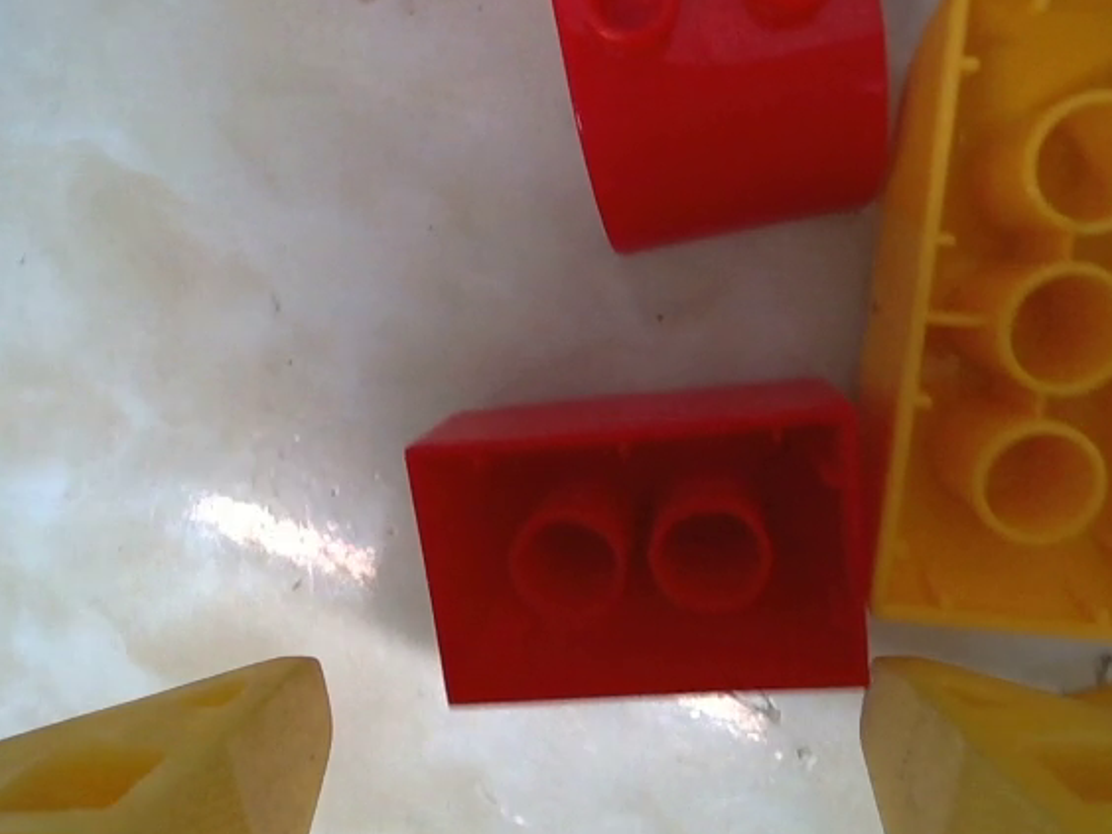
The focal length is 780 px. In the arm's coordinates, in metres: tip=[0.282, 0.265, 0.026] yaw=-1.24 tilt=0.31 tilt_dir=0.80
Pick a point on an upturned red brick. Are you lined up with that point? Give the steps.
Upturned red brick: pixel (641, 543)
Spot straight below the gripper: (597, 695)
Offset right in the image: about 0.004 m
Offset up in the image: about 0.019 m
Image right, in the arm's axes = (cos(yaw), sin(yaw)) = (cos(-1.24), sin(-1.24)) = (0.325, -0.946)
Image up, in the arm's axes = (-sin(yaw), cos(yaw)) = (0.946, 0.325)
Move = offset right * image right + offset up * image up = 0.004 * (0.325, -0.946) + 0.019 * (0.946, 0.325) = (0.019, 0.002) m
New position = tip + move = (0.282, 0.265) + (0.019, 0.002) = (0.301, 0.267) m
Length of the move = sqrt(0.019^2 + 0.002^2) = 0.019 m
Lined up (within 0.02 m)? 0.019 < 0.02, so yes
